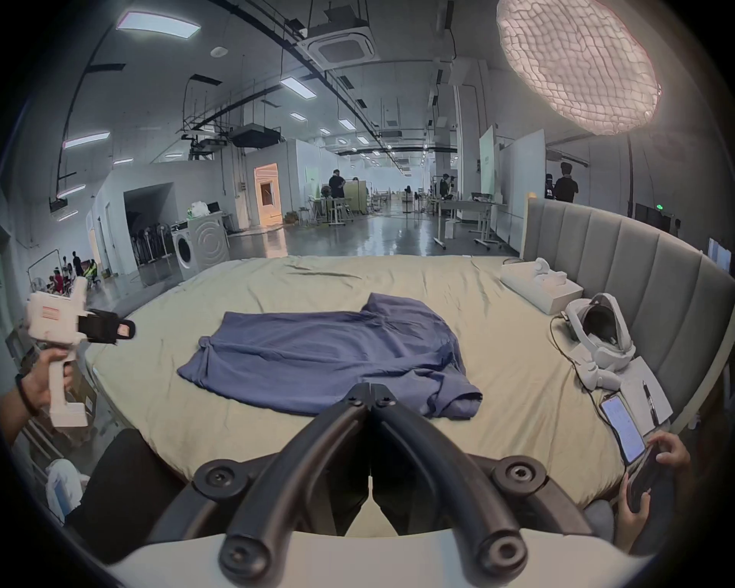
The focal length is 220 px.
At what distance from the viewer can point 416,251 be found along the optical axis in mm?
3080

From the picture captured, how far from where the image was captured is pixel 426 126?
18.093 ft

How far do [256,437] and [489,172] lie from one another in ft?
15.046

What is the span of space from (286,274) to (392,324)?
631 millimetres

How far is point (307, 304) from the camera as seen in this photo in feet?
2.267

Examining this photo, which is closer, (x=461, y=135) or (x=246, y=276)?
(x=246, y=276)

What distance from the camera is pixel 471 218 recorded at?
5.145 m

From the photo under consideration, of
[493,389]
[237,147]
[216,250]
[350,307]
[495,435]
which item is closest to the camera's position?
[495,435]

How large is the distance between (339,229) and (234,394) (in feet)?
16.475

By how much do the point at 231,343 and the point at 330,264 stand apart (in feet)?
2.128

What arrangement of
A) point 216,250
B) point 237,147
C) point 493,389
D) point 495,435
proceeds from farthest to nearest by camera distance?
point 237,147
point 216,250
point 493,389
point 495,435

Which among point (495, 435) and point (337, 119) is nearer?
point (495, 435)

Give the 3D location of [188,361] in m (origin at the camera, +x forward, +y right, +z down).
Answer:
(0.424, -0.467, 0.175)

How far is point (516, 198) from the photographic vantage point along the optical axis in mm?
2654

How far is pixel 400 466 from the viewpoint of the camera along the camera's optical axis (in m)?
0.065

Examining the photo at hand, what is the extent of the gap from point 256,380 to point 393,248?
10.263ft

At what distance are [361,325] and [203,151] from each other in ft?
28.110

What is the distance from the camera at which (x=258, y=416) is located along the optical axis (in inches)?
12.35

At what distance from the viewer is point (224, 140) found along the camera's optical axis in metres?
5.044

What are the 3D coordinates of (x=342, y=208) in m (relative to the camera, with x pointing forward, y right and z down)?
(6.109, -0.730, -2.528)

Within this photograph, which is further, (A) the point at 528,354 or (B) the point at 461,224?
(B) the point at 461,224

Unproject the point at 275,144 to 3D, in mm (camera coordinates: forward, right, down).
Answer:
(5960, -3176, -5203)

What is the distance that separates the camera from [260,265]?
1137 millimetres
